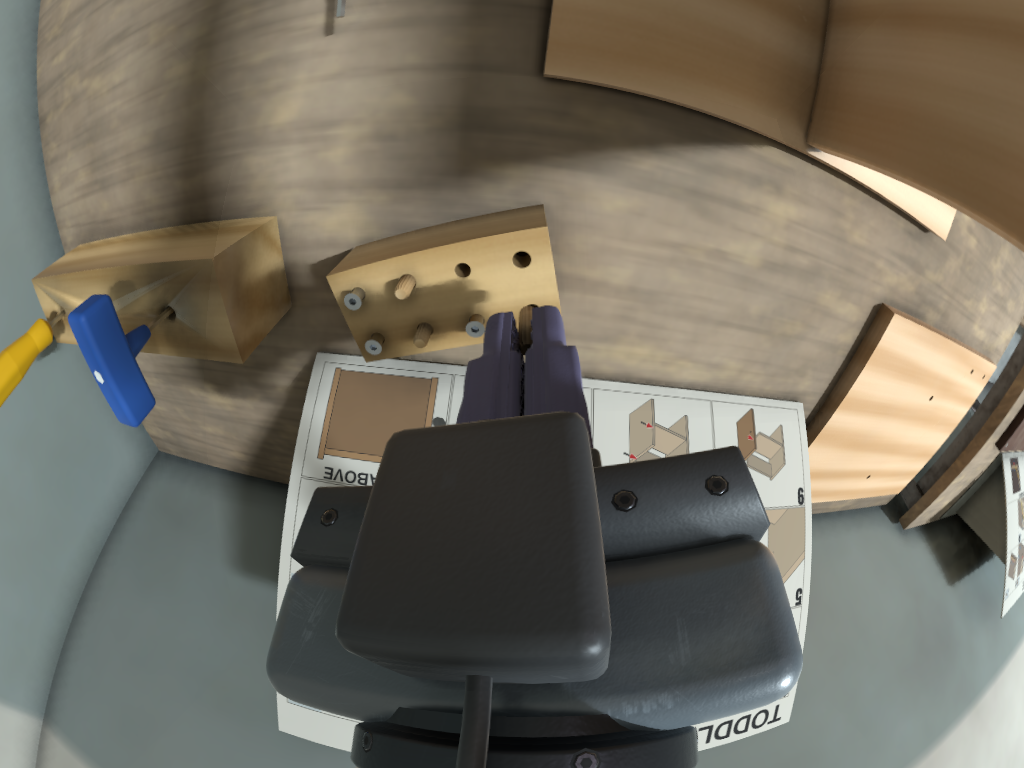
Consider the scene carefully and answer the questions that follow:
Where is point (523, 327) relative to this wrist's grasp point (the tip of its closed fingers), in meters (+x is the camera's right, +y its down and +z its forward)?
(-0.002, -0.004, -0.002)

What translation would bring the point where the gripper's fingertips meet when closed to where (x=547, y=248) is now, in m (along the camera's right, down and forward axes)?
(0.010, -0.047, 0.023)

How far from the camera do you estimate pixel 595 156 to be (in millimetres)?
188

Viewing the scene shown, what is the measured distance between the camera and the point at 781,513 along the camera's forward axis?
0.257 meters

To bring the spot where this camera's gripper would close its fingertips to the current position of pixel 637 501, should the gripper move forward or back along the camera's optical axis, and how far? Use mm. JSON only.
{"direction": "back", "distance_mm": 92}

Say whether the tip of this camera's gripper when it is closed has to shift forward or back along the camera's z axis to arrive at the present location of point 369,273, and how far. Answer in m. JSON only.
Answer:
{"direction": "forward", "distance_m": 0.033}

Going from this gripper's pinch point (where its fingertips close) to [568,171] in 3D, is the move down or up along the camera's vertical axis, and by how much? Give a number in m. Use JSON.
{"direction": "up", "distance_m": 0.100}

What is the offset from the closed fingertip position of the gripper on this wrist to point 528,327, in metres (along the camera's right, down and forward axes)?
(0.000, -0.004, -0.003)

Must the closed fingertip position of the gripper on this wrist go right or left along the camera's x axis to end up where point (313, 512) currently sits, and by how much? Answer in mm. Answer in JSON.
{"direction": "left", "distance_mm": 51}

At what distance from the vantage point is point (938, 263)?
18.9cm

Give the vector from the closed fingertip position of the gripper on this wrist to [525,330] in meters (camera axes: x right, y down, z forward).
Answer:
(-0.001, -0.003, -0.005)

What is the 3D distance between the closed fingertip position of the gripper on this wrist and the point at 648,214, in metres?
0.122

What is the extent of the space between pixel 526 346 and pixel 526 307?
0.027 meters

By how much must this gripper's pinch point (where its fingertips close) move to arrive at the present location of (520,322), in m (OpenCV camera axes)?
(-0.003, -0.007, 0.003)

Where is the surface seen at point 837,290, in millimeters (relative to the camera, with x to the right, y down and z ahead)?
(253, -73, 225)

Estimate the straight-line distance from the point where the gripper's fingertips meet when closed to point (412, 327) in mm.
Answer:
83

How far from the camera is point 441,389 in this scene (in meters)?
0.272

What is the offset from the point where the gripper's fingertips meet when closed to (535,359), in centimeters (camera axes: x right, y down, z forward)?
(0.1, 1.1, -3.6)
